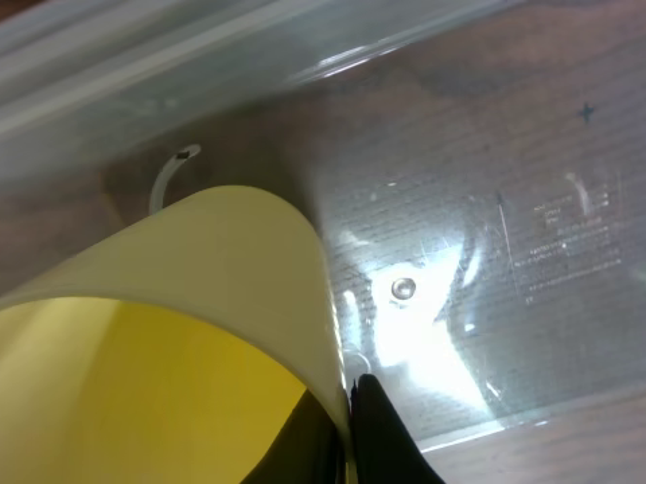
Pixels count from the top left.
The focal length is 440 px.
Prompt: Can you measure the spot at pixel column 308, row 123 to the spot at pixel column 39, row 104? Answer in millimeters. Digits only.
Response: 86

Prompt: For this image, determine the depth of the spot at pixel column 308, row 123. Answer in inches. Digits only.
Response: 5.6

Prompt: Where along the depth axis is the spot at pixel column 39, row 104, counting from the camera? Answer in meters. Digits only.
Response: 0.142

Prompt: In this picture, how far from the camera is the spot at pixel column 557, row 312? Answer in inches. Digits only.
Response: 6.5

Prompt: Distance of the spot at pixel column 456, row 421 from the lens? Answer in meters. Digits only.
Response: 0.184

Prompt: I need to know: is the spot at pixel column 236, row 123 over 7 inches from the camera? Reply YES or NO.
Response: NO

